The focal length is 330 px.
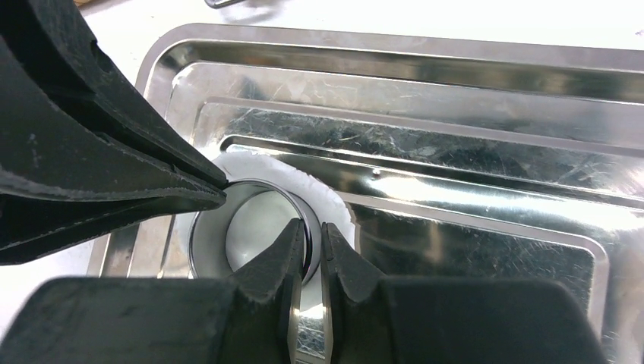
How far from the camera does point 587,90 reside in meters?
0.15

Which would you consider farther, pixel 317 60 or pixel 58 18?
pixel 317 60

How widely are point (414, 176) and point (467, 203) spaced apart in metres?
0.03

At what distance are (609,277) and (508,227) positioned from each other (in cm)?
4.5

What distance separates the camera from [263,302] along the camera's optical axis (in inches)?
1.66

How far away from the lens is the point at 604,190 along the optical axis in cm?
14.8

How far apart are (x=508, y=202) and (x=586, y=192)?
0.110 ft

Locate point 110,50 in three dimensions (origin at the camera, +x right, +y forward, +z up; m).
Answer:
(-0.145, 0.226, 0.091)

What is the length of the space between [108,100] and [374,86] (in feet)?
0.43

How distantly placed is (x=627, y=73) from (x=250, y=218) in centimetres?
19.1

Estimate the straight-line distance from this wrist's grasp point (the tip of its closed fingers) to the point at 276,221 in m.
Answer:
0.03

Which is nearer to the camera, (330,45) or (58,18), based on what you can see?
(58,18)

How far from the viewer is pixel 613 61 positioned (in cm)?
15.2

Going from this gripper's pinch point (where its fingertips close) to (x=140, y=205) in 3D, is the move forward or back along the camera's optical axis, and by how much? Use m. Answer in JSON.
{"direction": "back", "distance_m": 0.030}

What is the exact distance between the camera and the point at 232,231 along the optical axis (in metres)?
0.17

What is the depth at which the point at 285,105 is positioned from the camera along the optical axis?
0.623 feet

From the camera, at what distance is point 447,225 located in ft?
0.53

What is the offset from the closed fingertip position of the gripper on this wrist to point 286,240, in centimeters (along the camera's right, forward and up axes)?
(-0.8, -4.1, -0.1)

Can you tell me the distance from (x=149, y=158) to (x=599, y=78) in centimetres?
19.5

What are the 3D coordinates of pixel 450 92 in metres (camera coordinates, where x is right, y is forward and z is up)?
(0.067, 0.169, 0.046)

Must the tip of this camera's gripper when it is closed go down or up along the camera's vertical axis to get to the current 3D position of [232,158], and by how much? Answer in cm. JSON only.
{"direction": "up", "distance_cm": 3.0}

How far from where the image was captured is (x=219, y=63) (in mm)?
204

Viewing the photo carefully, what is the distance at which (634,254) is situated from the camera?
0.469 ft

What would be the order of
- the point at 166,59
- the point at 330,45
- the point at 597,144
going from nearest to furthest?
the point at 597,144 → the point at 330,45 → the point at 166,59

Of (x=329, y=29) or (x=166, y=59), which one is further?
(x=166, y=59)

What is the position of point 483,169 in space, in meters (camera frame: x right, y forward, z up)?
(0.080, 0.161, 0.006)

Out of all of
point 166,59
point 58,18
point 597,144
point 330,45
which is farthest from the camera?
point 166,59
